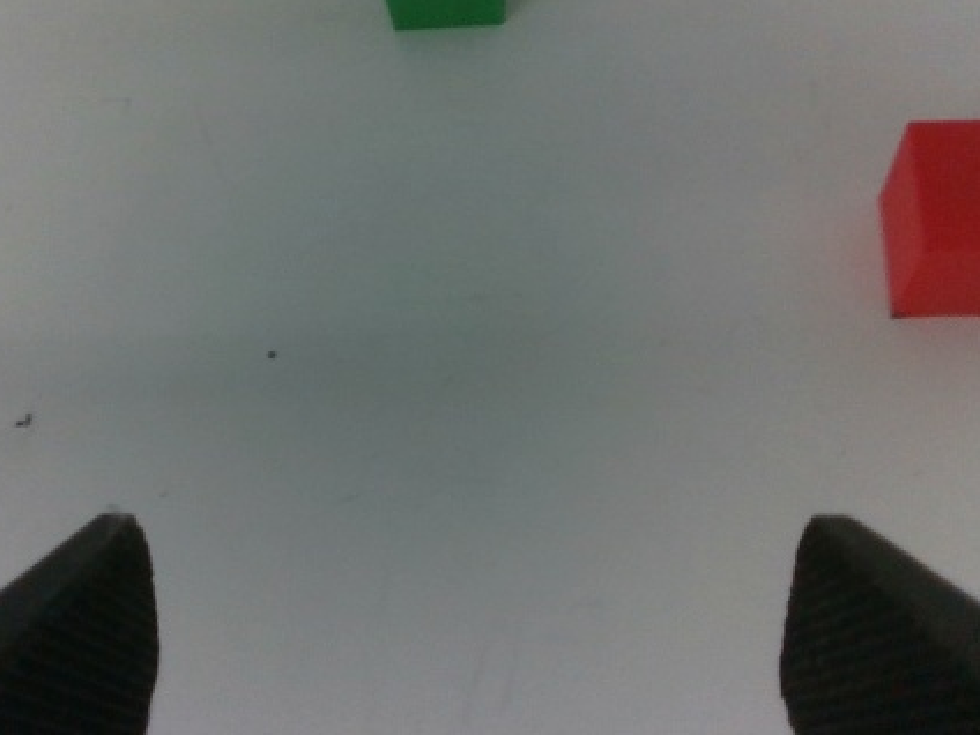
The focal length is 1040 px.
Please report the left/right offset of the red cube from the gripper.
A) 175 millimeters to the right B) 175 millimeters to the left
A
What's the approach-axis offset to the red cube from the fingertips?
A) 230 millimeters B) 115 millimeters C) 460 millimeters
A
